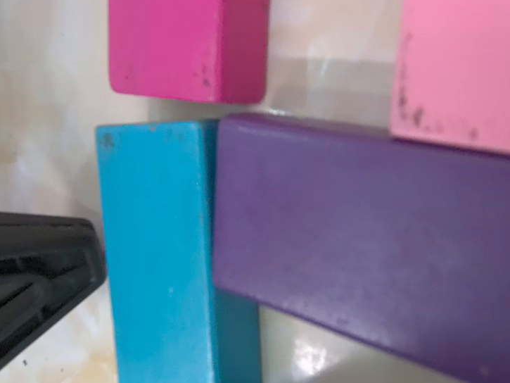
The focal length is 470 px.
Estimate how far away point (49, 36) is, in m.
0.127
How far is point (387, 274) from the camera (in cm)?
6.7
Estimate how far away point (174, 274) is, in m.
0.088
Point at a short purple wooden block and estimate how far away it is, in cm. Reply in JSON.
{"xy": [464, 258], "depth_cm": 6.2}
